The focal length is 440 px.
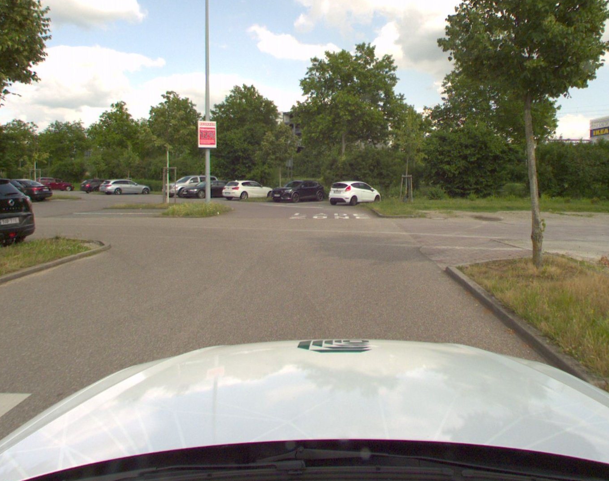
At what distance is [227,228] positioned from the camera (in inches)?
507

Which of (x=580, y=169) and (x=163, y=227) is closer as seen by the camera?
(x=163, y=227)

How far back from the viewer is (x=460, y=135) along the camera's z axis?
29.3 m

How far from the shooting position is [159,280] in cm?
667

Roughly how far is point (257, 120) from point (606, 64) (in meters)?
51.0

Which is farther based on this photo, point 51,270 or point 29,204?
point 29,204

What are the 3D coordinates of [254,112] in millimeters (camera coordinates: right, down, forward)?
(-5983, -15252, 51599)

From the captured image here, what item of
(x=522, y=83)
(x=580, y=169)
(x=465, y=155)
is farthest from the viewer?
(x=465, y=155)

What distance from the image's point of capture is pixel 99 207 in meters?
23.7

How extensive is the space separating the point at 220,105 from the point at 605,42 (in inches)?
1974

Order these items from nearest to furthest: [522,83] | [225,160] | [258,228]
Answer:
[522,83] → [258,228] → [225,160]

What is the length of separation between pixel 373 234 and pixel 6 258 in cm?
769

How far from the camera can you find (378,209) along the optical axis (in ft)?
61.7

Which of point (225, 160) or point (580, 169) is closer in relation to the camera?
point (580, 169)

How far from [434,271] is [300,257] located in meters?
2.53

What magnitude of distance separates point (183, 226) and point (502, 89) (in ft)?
33.2

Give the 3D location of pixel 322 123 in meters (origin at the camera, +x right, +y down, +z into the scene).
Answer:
(1.89, -11.60, 42.69)

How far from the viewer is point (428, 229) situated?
12.1 meters

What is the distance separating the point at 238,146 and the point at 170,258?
34.6 metres

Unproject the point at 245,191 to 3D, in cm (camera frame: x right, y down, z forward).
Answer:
(-420, -353, 3187)

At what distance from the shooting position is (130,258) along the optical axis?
8.62 m

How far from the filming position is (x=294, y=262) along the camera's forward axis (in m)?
7.84

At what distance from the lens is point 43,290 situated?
20.6ft
